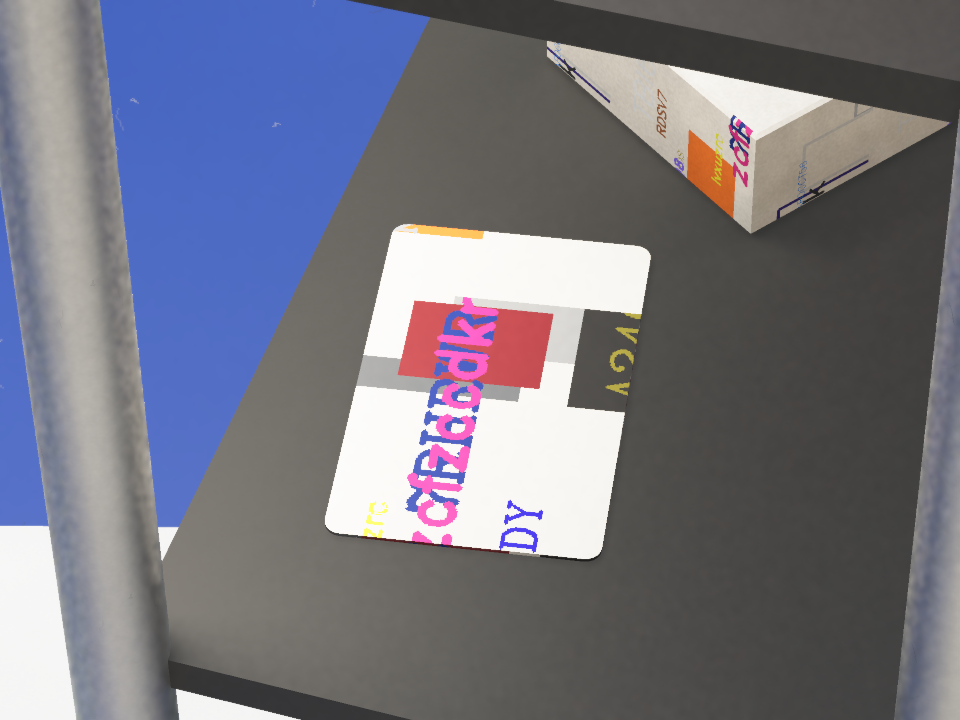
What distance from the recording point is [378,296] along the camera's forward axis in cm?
77.7

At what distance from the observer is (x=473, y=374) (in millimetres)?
761

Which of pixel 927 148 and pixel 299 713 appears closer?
pixel 299 713

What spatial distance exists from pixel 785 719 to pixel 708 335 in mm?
99

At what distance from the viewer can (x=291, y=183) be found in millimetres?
1081

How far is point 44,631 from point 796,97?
0.933 feet

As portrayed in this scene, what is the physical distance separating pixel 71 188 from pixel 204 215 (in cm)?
45.7

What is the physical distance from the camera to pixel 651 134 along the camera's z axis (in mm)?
804

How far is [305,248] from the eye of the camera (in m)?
1.062

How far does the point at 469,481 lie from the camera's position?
74.1cm

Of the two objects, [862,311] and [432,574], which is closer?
[432,574]

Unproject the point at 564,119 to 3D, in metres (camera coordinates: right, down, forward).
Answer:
(0.018, -0.052, 0.814)

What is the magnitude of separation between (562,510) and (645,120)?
0.106 m

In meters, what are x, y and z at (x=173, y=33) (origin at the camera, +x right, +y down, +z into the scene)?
(-0.091, -0.097, 1.126)

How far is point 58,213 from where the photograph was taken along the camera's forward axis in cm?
61.9

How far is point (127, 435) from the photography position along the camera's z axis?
66.2 centimetres
